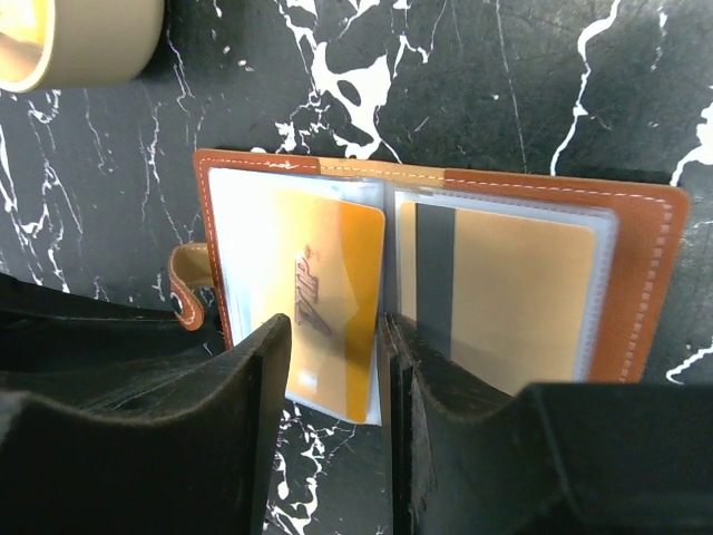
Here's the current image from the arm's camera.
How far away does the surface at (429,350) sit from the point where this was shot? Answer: Maybe 10.5 cm.
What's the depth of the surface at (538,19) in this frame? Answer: The camera is 10.3 cm from the surface at (538,19).
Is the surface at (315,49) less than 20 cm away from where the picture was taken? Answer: yep
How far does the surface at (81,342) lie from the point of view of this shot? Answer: Close to 16.6 cm.
